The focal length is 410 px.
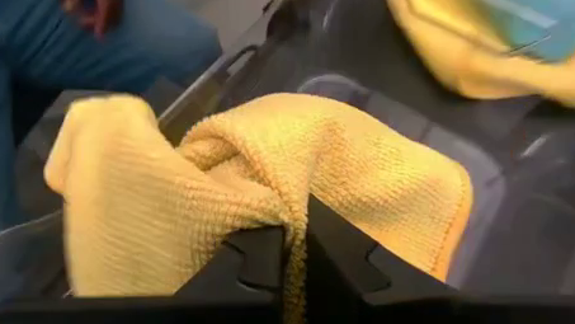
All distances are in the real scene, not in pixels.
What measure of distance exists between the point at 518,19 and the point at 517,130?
3.08 inches

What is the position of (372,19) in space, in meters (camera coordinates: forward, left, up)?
(0.333, -0.068, 0.115)

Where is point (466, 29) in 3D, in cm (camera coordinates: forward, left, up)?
(30.2, -12.7, 9.5)

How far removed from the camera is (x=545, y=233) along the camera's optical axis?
0.26m

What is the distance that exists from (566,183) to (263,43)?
0.23 metres

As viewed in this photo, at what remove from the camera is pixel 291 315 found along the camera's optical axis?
8.7cm

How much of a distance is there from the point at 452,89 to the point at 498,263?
0.398 ft

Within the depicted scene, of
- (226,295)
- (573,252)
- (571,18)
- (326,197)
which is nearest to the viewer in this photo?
(226,295)

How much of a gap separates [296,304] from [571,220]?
0.788 feet

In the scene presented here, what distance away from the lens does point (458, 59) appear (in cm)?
29.5

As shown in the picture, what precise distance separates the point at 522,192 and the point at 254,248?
0.809 ft

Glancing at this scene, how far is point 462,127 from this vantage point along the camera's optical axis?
0.29 meters

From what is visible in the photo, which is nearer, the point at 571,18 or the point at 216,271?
the point at 216,271

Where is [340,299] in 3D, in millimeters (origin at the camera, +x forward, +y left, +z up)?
(68, -8, -22)

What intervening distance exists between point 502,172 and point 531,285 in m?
0.07

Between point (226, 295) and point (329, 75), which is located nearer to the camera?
point (226, 295)

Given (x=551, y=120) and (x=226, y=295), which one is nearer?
(x=226, y=295)

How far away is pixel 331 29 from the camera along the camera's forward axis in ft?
1.08

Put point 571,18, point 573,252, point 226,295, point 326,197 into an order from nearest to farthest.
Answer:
point 226,295
point 326,197
point 573,252
point 571,18

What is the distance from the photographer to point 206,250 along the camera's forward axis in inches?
3.52

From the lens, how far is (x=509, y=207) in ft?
0.87

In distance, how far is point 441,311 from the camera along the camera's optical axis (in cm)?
4.2

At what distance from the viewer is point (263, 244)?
0.08m
